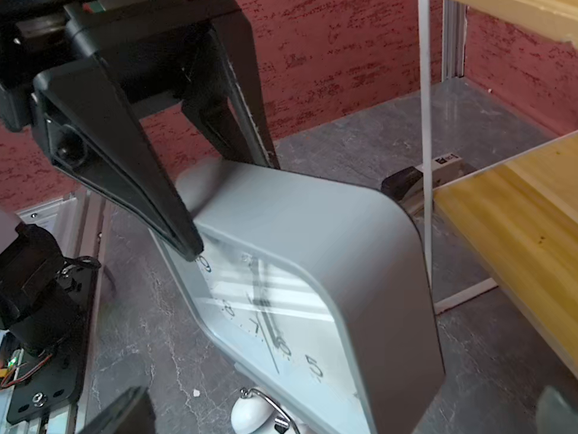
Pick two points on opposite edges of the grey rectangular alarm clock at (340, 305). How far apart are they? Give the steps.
Real size ≈ 14.2 cm
Opposite edges: (181, 175), (440, 387)
Apparent size = √((440 - 181)² + (387 - 175)²) = 335 px
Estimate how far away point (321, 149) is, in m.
0.726
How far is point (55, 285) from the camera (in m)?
0.469
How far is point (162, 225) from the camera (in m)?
0.160
